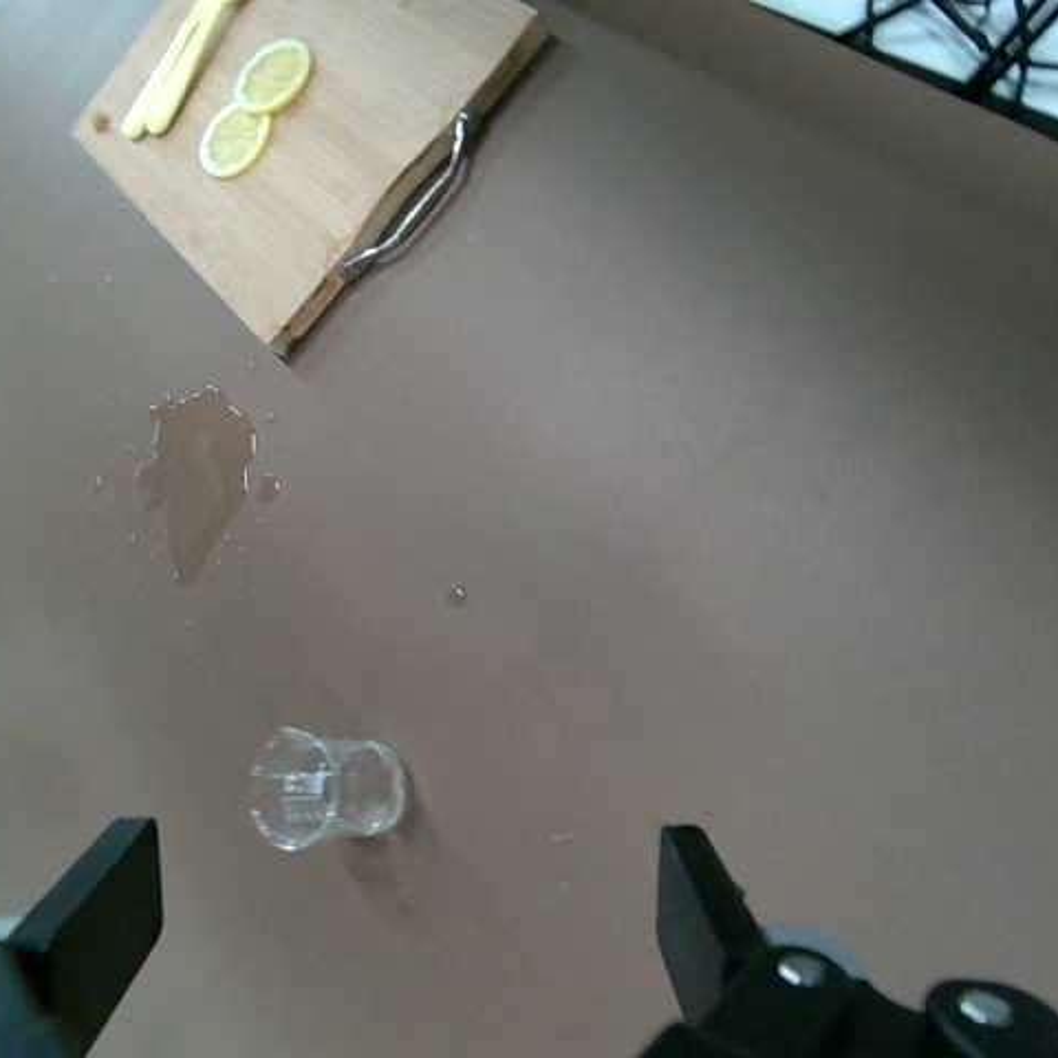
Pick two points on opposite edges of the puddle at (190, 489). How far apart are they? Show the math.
Real size ~ 11.8 cm
Opposite edges: (174, 571), (212, 388)
Size in pixels = sqrt((212 - 174)**2 + (571 - 388)**2) = 187 px
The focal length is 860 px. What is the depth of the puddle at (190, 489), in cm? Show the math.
Depth = focal length * real size / size in pixels = 860 * 11.8 / 187 = 54.3 cm
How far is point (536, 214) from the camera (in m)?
0.451
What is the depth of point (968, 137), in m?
0.353
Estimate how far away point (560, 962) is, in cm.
35.1
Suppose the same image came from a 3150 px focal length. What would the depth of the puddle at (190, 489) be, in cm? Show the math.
Depth = focal length * real size / size in pixels = 3150 * 11.8 / 187 = 198.8 cm
